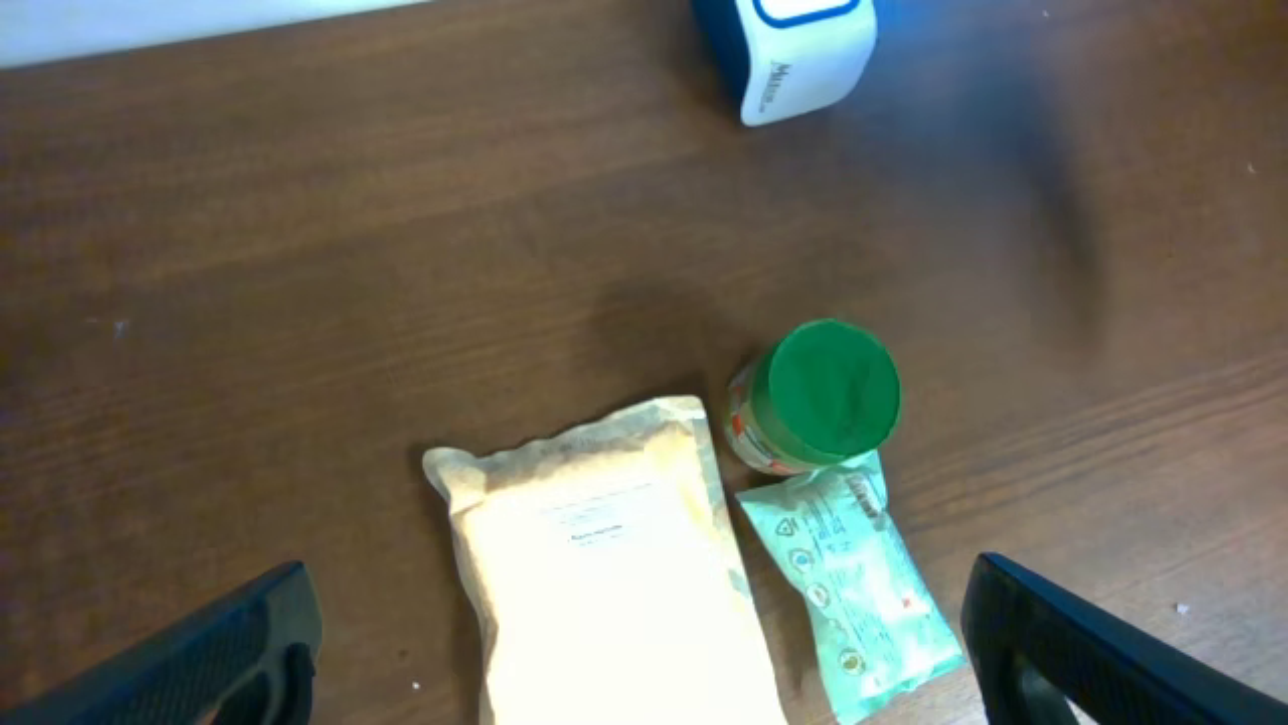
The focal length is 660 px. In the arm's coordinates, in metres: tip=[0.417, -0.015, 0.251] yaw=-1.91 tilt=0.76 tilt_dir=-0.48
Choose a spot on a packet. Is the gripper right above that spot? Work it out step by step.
Packet: pixel (596, 546)
Where the gripper would land: (577, 571)
Offset right in the picture ≈ 0.009 m
Offset up in the picture ≈ 0.012 m
Picture right, in the arm's axes = (cos(yaw), sin(yaw)) = (cos(-1.91), sin(-1.91)) = (-0.333, -0.943)
Picture up, in the arm's axes = (-sin(yaw), cos(yaw)) = (0.943, -0.333)
Move = offset right * picture right + offset up * picture up = 0.009 * (-0.333, -0.943) + 0.012 * (0.943, -0.333) = (0.008, -0.012) m
Goal = tip + move = (0.417, -0.015) + (0.008, -0.012) = (0.425, -0.027) m
Distance to move = sqrt(0.008^2 + (-0.012)^2) = 0.014 m
Lined up (within 0.02 m)? 0.014 < 0.02, so yes
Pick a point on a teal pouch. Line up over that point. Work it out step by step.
Teal pouch: pixel (888, 645)
Where the gripper would land: (577, 571)
Offset right in the picture ≈ 0.153 m
Offset up in the picture ≈ -0.035 m
Picture right, in the arm's axes = (cos(yaw), sin(yaw)) = (cos(-1.91), sin(-1.91)) = (-0.333, -0.943)
Picture up, in the arm's axes = (-sin(yaw), cos(yaw)) = (0.943, -0.333)
Move = offset right * picture right + offset up * picture up = 0.153 * (-0.333, -0.943) + (-0.035) * (0.943, -0.333) = (-0.084, -0.133) m
Goal = tip + move = (0.417, -0.015) + (-0.084, -0.133) = (0.333, -0.148) m
Distance to move = sqrt((-0.084)^2 + (-0.133)^2) = 0.157 m
Lined up already (within 0.02 m)? 0.157 >= 0.02, so no
